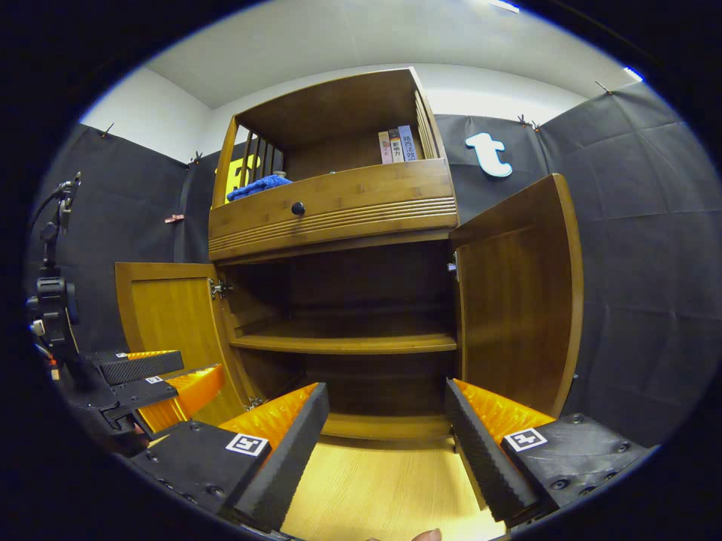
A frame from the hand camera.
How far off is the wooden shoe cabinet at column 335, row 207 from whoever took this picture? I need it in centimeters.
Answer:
43.8 cm.
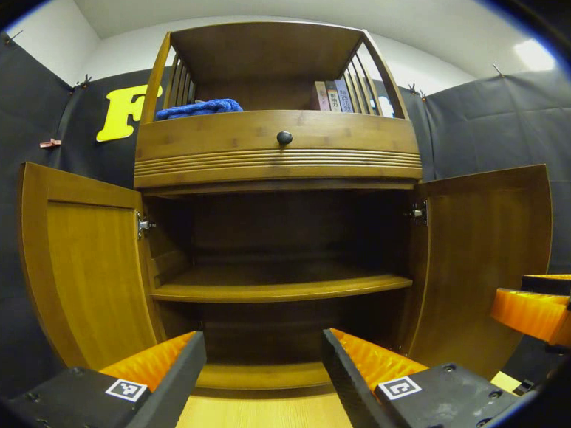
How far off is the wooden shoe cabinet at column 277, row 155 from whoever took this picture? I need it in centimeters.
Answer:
41.9 cm.
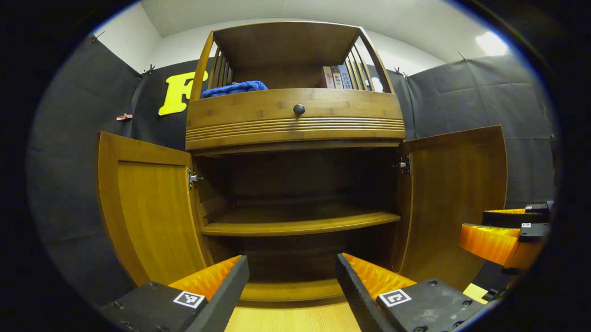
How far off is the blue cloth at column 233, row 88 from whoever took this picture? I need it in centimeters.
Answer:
46.2 cm.
